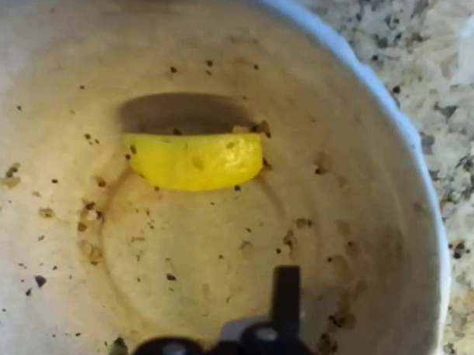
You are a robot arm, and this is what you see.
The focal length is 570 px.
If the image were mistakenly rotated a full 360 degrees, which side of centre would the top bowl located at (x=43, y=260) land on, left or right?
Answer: Left.
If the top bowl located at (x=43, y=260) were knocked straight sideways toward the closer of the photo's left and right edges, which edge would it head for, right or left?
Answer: Left.
